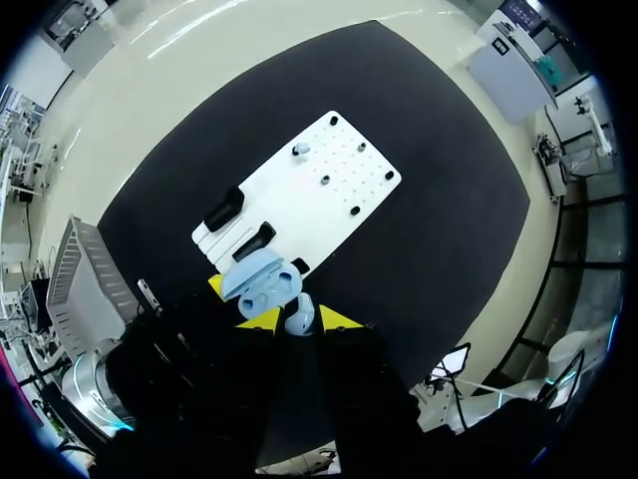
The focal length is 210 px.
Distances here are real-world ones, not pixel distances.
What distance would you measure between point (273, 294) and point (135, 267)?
0.31 meters

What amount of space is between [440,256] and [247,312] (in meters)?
0.31

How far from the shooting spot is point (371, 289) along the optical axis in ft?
0.95

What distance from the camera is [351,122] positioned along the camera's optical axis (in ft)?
1.00

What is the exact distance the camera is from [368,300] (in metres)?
0.29

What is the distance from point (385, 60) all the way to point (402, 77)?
5.8 centimetres

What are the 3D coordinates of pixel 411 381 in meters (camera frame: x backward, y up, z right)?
(-0.283, -0.276, 0.193)

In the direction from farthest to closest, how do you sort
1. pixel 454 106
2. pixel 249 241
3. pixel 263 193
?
pixel 454 106
pixel 263 193
pixel 249 241

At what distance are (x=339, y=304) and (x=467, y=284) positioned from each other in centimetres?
24.9

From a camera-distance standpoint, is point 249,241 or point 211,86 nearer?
point 249,241

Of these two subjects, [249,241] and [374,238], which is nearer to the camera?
[249,241]

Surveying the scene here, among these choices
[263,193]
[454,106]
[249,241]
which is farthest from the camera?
[454,106]

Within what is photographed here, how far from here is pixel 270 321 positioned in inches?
3.72

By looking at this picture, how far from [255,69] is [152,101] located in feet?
0.78

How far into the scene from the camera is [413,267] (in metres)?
0.29

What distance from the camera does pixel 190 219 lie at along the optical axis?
283 mm

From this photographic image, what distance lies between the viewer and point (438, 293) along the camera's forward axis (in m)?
0.29

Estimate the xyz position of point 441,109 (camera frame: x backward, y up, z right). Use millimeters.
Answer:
(-320, 260, 282)

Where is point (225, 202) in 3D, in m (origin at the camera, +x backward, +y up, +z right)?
(-0.258, 0.040, -0.105)

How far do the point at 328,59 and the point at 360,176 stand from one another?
10.51 inches

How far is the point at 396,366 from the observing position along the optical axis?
0.28 meters

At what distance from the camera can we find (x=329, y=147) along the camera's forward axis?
29.6 cm

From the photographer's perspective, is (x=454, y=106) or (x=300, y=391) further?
(x=454, y=106)
